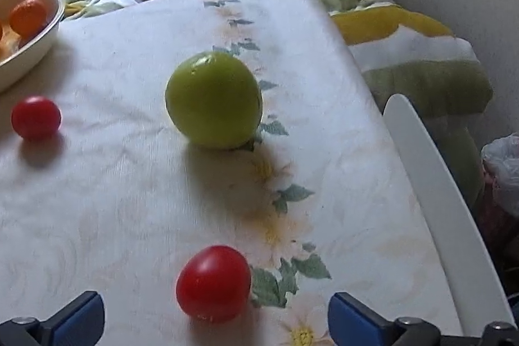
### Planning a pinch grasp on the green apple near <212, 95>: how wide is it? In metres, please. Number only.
0.050

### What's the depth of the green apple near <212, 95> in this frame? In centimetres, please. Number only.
21.0

